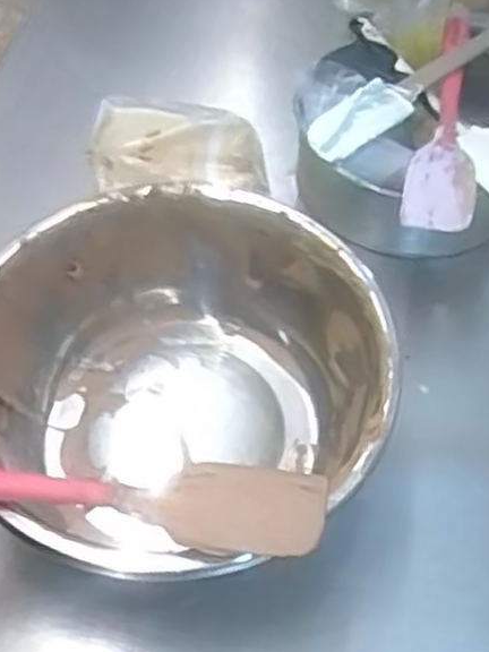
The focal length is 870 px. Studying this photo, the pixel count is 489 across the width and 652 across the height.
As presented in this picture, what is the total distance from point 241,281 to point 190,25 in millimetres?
382

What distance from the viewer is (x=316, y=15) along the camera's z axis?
85.4 centimetres

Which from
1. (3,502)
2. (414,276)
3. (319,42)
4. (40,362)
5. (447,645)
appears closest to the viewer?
(3,502)

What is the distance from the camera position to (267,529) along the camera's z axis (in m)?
0.457

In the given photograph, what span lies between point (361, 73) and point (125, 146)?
0.670 feet

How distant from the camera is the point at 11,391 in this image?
23.23 inches

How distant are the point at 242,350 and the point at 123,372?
3.53 inches

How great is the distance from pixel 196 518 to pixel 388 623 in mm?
171

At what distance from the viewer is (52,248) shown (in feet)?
1.956

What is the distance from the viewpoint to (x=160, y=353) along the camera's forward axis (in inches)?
25.75

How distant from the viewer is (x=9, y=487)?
0.473m

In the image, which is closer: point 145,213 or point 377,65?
point 145,213

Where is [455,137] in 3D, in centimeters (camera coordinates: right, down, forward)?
(16.9, -15.1, 68.8)

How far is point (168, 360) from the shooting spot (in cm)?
65.2

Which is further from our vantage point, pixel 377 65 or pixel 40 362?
pixel 377 65

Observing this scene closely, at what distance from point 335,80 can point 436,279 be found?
0.606 feet

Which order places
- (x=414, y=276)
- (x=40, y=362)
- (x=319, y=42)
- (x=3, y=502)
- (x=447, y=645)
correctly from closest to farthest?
(x=3, y=502)
(x=447, y=645)
(x=40, y=362)
(x=414, y=276)
(x=319, y=42)

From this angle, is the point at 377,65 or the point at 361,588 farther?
the point at 377,65

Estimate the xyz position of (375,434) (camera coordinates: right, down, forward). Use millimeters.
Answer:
(76, 63, 499)

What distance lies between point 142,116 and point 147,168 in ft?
0.196

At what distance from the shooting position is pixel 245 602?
55.9 cm

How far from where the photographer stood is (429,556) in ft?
1.875

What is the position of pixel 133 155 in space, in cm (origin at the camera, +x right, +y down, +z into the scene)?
(-9.1, -13.9, 71.5)
